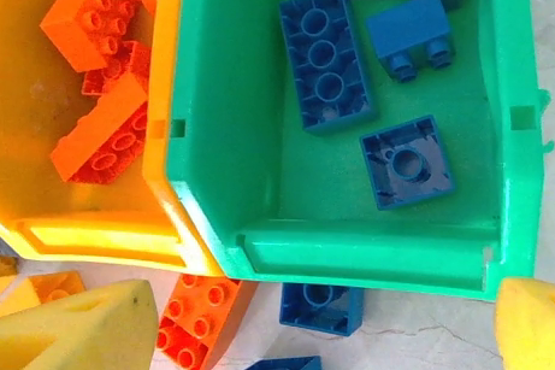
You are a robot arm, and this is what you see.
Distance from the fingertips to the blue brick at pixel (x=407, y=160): 113 mm.
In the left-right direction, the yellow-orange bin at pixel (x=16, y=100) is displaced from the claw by 151 mm to the left.
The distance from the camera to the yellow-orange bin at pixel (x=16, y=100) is 232 mm.
